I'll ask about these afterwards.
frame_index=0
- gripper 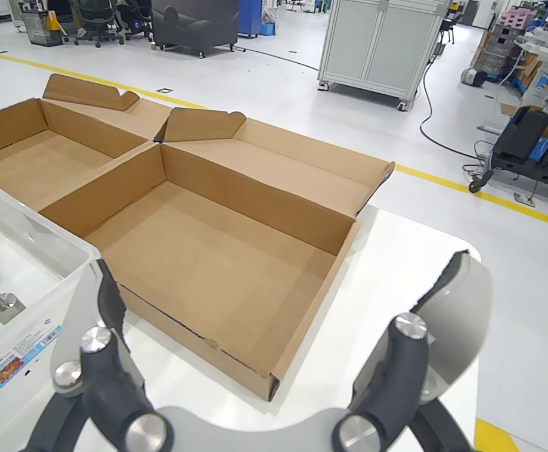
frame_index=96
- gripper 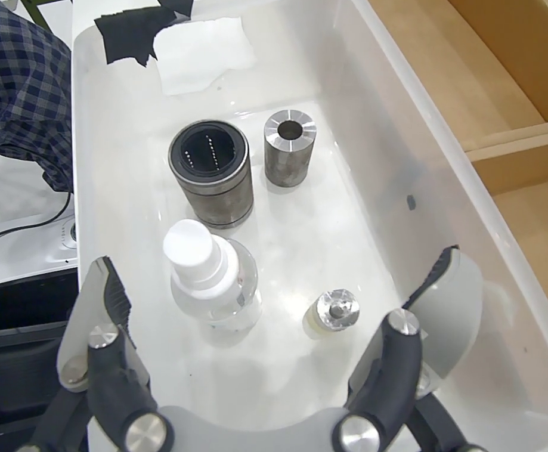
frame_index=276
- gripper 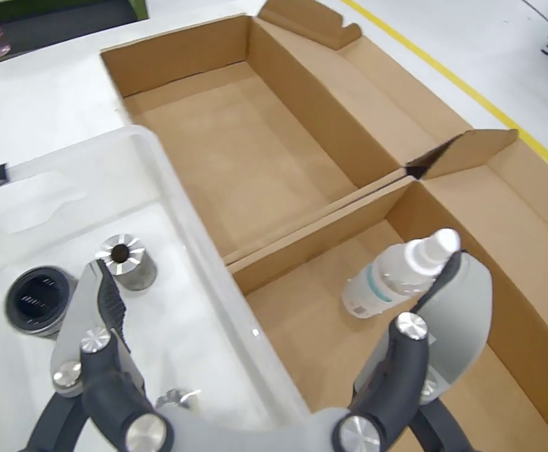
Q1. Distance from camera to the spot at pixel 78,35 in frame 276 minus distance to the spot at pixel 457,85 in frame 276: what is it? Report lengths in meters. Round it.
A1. About -0.8 metres.

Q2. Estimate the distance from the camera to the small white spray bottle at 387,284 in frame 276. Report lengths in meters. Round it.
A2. It's 0.2 metres away.

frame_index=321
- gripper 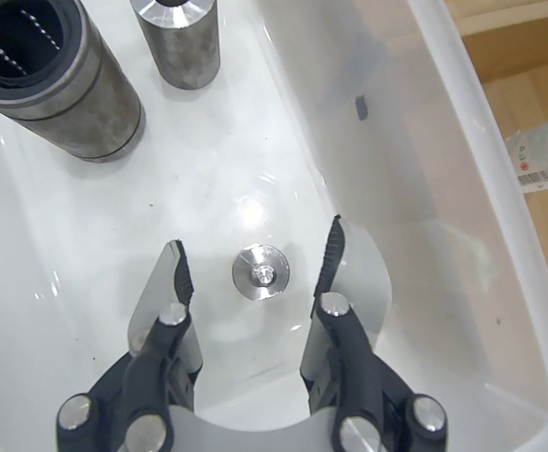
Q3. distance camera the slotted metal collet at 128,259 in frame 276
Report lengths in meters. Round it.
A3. Estimated at 0.2 metres.

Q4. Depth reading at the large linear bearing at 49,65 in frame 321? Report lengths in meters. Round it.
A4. The camera is 0.1 metres from the large linear bearing at 49,65 in frame 321.

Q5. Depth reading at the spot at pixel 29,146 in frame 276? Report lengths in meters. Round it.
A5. It's 0.3 metres away.

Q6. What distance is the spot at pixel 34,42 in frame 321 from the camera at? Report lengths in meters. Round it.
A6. Its depth is about 0.1 metres.

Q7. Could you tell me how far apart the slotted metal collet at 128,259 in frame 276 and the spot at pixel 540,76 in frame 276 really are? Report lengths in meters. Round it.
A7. The distance is about 2.7 metres.

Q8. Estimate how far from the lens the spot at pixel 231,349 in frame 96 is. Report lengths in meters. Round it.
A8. 0.2 metres or so.

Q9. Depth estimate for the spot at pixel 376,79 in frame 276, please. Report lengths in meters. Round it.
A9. Maybe 0.5 metres.

